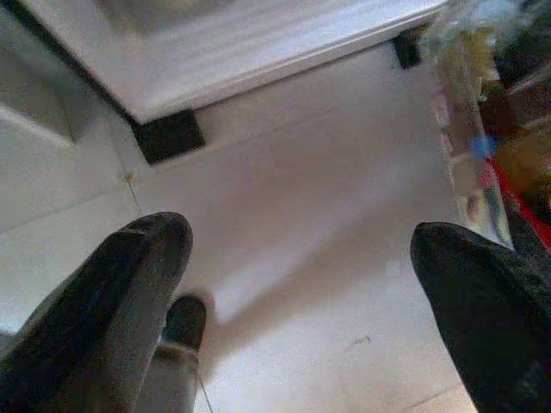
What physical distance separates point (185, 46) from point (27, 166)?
35.5cm

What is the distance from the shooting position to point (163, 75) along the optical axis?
0.55 metres

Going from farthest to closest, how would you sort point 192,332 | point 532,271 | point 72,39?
point 192,332 > point 72,39 > point 532,271

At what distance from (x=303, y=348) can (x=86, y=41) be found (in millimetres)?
572

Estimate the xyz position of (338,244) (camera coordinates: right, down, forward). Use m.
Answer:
(0.116, 0.078, 0.646)

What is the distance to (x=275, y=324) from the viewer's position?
630 millimetres

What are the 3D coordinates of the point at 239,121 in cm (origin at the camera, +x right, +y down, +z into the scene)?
(-6.6, -14.8, 64.0)

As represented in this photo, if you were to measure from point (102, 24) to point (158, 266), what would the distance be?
0.47 meters

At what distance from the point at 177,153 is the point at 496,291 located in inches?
23.85

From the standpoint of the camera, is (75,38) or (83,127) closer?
(75,38)

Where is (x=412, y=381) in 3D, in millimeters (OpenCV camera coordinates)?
(255, 334, 647)

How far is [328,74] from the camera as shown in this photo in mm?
656

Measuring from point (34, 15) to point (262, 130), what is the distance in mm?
380

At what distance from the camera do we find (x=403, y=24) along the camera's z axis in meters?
0.63

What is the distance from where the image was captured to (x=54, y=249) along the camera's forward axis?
61.1 cm

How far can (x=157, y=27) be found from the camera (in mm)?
552

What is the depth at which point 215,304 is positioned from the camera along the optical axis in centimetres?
62.4

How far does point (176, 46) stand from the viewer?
1.815 feet

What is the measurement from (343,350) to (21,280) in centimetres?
58.3

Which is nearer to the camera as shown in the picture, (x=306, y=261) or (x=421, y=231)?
(x=421, y=231)

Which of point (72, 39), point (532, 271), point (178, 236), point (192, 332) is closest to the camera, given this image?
point (532, 271)

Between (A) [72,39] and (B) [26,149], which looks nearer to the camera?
(A) [72,39]

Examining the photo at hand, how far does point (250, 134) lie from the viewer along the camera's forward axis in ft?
2.10
